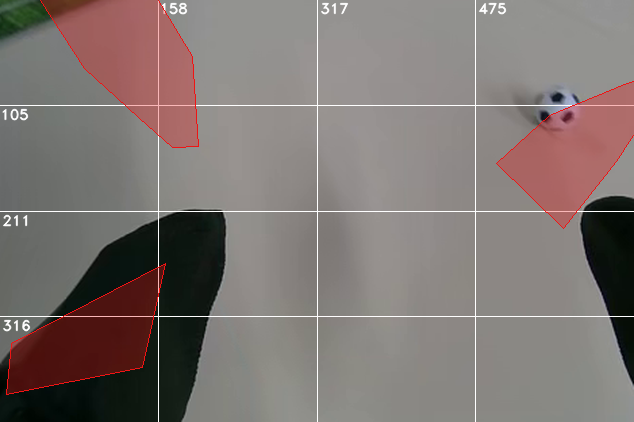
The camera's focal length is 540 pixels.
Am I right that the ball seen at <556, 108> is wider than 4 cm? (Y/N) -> N.
